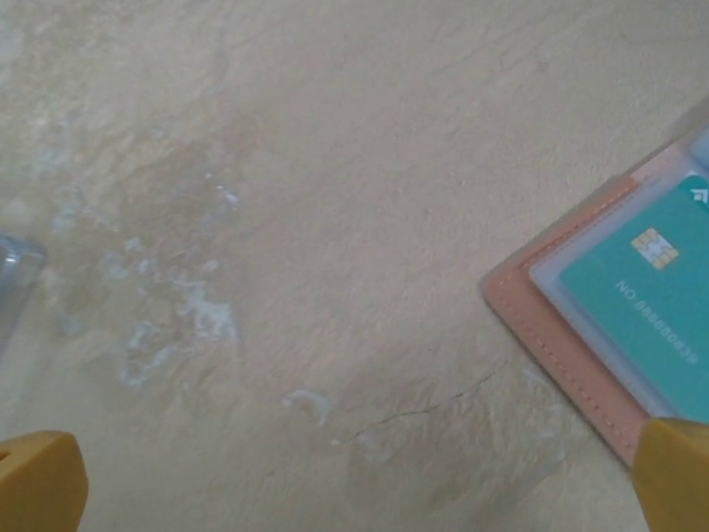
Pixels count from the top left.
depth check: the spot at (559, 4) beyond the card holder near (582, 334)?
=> yes
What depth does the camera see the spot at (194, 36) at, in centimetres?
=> Roughly 22.3 centimetres from the viewpoint.
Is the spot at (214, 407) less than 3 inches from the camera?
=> no
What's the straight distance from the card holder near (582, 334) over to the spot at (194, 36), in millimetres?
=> About 184 millimetres, straight-line.
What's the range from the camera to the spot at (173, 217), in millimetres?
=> Estimated at 196 millimetres.
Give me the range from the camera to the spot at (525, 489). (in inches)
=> 6.0 inches.
